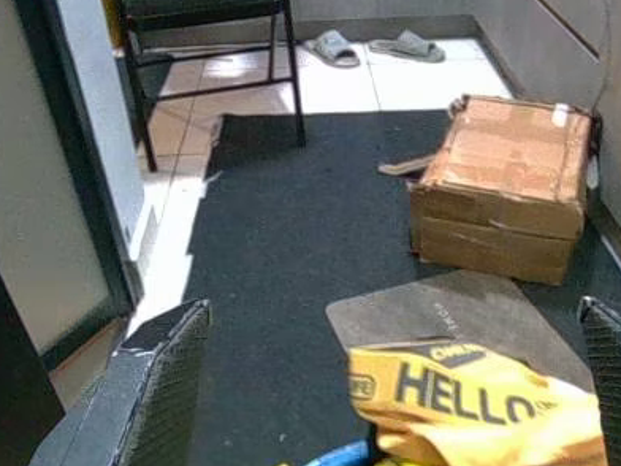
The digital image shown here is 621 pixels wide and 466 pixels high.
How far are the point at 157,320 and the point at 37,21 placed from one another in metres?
0.91

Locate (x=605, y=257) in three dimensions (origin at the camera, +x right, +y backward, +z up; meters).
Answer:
(0.563, -1.226, -0.047)

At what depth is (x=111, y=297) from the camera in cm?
114.5

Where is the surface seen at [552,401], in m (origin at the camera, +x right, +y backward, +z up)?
(0.135, -0.358, -0.094)

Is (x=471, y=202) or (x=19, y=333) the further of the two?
(x=471, y=202)

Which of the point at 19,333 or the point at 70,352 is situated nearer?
the point at 19,333

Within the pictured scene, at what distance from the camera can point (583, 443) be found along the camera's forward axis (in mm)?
301

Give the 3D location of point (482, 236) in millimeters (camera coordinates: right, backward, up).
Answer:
(307, -1152, -8)

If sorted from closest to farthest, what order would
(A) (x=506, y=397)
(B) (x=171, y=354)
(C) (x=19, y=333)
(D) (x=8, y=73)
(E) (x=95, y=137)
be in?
(B) (x=171, y=354) → (C) (x=19, y=333) → (A) (x=506, y=397) → (D) (x=8, y=73) → (E) (x=95, y=137)

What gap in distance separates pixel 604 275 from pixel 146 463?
49.00 inches

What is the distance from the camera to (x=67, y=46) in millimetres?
930

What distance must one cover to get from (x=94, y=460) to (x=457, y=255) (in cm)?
116.4

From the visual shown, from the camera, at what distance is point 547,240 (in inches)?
43.76

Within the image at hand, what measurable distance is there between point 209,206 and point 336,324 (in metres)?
0.44

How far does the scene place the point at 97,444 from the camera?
0.07 metres

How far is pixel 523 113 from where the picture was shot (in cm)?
128.4

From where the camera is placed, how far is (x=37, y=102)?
35.89 inches

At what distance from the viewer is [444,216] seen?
115.8cm

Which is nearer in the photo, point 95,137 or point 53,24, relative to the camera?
point 53,24

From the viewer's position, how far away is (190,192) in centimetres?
144.9

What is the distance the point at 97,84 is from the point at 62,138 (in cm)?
12.1

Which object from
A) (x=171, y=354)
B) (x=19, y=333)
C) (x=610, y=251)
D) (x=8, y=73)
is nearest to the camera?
(x=171, y=354)

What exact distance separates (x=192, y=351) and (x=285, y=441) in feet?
2.93
